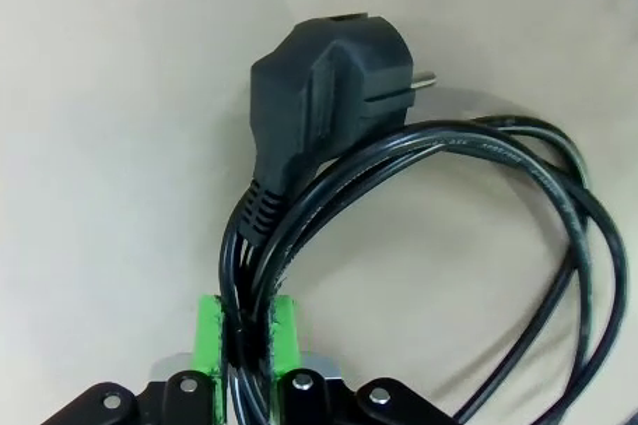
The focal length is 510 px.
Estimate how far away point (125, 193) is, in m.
0.18
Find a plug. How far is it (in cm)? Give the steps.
Pixel: (337, 85)
Opposite edges: (257, 60), (339, 156)
Apparent size = √((339 − 257)² + (156 − 60)²) = 126 px
True size ≈ 3.2 cm
Depth = focal length × true size / apparent size = 510 × 3.2 / 126 = 13.0 cm
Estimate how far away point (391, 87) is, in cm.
11.9
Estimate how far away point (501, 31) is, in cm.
15.3
